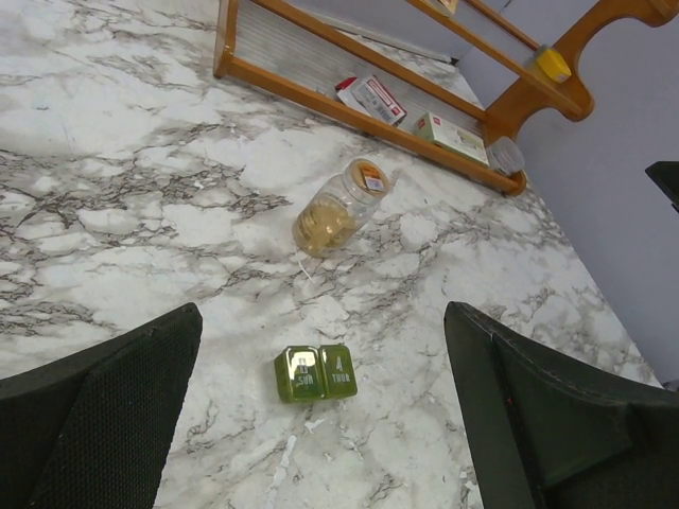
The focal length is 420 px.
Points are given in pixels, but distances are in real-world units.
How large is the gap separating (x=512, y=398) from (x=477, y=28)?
57.2cm

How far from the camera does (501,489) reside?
10.2 centimetres

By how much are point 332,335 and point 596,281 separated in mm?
601

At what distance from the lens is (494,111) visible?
73.2cm

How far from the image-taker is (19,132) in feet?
0.986

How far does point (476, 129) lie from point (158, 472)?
0.751 m

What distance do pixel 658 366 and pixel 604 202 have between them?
291 mm

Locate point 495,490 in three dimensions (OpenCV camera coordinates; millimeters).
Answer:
(39, 59, 105)

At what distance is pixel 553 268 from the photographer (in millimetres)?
653

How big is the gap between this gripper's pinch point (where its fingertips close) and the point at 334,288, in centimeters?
24.1

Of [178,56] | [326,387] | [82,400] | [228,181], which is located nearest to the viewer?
[82,400]

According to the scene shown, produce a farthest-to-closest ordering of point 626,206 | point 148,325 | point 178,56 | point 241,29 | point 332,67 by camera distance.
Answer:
point 626,206 > point 332,67 > point 241,29 > point 178,56 > point 148,325

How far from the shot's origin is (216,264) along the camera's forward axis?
335 mm

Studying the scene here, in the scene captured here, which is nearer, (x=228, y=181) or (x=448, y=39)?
(x=228, y=181)

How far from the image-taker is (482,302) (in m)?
0.506

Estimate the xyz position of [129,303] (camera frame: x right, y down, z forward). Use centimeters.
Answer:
(-14.7, 3.0, 28.4)

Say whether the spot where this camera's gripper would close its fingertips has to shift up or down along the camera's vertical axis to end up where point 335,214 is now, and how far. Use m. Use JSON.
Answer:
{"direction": "up", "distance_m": 0.057}

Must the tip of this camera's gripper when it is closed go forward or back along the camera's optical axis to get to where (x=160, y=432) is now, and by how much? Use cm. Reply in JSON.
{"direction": "back", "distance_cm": 3.4}

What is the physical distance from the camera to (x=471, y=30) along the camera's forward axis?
518mm

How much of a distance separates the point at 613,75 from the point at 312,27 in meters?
0.512

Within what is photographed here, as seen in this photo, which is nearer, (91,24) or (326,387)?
(326,387)

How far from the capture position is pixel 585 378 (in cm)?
8.0

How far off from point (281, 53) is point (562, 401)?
555mm

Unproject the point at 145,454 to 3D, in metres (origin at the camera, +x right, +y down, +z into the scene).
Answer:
(-0.051, 0.050, 0.106)

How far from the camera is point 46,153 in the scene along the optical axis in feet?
0.997

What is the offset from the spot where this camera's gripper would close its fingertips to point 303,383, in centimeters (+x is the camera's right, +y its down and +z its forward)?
(-2.1, 7.0, 15.0)

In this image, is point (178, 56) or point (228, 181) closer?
point (228, 181)
